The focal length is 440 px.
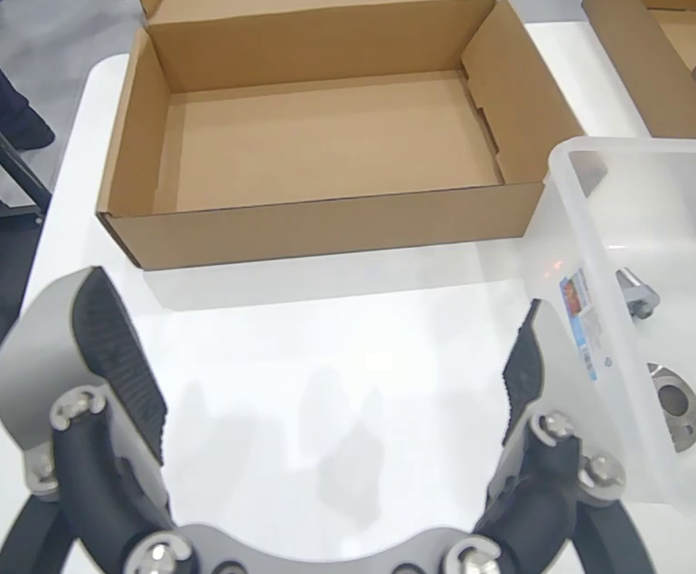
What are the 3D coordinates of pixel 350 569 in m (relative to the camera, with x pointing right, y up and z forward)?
(0.000, -0.040, 0.061)

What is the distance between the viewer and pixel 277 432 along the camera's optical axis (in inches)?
10.31

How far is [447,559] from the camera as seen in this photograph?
2.38 inches

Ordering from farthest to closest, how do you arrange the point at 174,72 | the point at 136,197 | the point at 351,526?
the point at 174,72
the point at 136,197
the point at 351,526

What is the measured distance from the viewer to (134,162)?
11.71 inches

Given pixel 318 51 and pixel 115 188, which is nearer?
pixel 115 188

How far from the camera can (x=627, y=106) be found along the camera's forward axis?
0.417 meters

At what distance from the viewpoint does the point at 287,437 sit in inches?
10.29

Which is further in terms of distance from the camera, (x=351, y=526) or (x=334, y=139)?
(x=334, y=139)

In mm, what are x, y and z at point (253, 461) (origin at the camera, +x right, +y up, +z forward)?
(-56, -104, 254)

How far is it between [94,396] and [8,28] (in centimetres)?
189.6

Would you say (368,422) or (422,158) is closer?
(368,422)

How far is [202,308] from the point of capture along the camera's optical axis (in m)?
0.295

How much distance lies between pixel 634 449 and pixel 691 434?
0.103 meters

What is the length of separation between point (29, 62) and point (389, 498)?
1.660 metres

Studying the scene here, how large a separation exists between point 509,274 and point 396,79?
224mm

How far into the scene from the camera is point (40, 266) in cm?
30.4

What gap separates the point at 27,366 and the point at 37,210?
1.792ft

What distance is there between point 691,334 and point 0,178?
4.568 ft

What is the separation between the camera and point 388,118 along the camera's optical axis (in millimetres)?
392

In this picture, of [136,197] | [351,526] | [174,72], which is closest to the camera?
[351,526]

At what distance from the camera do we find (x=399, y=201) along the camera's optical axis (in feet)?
0.896

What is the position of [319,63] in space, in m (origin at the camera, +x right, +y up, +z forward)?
(-0.026, 0.208, 0.397)
